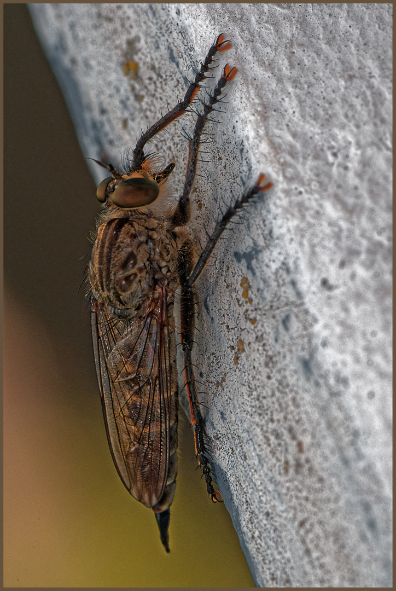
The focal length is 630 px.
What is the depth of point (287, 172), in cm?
3.1
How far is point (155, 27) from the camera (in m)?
0.042
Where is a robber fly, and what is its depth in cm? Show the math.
Position in the image: (145, 307)
Opposite edges: (167, 548), (220, 38)
Size in the image = √((220 − 167)² + (548 − 38)²) = 513 px
Actual size ≈ 3.0 cm
Distance = focal length × actual size ÷ size in the image = 630 × 3.0 ÷ 513 = 3.7 cm
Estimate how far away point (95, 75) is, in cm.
4.7
